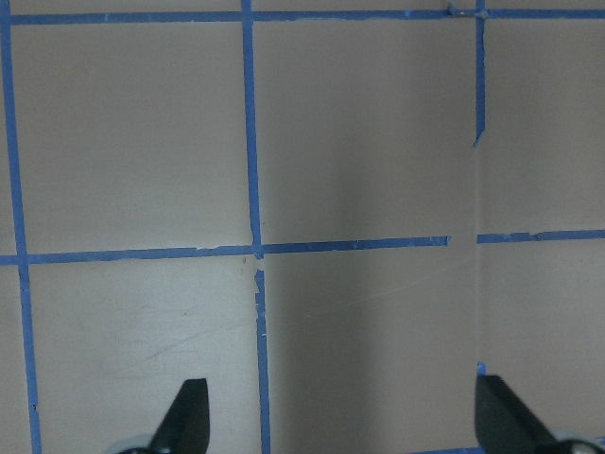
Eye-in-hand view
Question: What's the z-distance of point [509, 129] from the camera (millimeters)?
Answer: around 468 millimeters

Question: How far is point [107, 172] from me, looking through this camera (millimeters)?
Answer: around 444 millimeters

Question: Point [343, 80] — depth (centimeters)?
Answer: around 45.3 centimeters

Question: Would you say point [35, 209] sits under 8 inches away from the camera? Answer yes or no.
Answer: no

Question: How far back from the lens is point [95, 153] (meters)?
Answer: around 0.442 meters

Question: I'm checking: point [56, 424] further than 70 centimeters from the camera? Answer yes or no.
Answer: no

